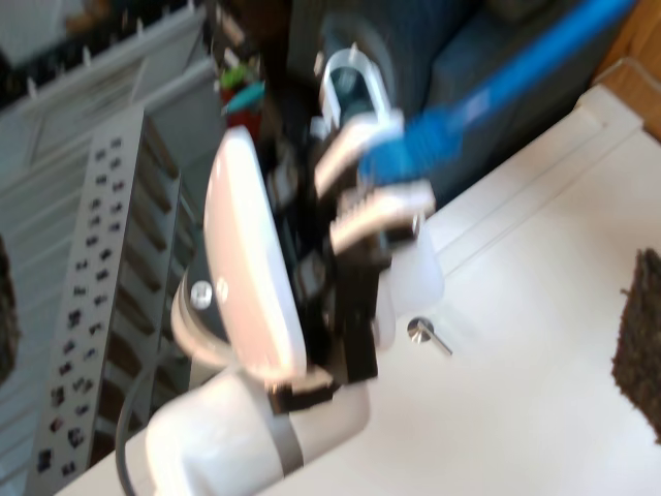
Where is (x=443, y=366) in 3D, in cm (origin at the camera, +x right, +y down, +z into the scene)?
(26.9, 30.7, 160.5)

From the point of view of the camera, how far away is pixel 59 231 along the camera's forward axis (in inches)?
141.55

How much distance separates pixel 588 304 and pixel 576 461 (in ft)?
1.313

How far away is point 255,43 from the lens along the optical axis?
2625 mm

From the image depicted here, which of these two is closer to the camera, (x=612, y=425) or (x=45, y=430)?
(x=612, y=425)

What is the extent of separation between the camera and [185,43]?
3.387 m

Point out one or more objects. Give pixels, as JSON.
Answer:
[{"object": "cable", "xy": [516, 72]}]

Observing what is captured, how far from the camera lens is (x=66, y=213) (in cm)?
363.7

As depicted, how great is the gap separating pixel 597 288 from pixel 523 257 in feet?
0.677

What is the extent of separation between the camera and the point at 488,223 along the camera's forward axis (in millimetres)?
1753

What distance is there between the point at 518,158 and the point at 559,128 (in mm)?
170

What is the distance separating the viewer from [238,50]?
2.774m

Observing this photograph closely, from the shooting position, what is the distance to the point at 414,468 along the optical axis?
4.969 feet

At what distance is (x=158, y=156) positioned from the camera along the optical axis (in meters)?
3.807

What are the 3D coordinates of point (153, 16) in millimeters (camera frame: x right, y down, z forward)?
(-951, -1183, 3264)

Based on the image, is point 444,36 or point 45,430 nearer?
point 444,36

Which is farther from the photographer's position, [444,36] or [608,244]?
[608,244]

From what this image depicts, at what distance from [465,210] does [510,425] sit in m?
0.585
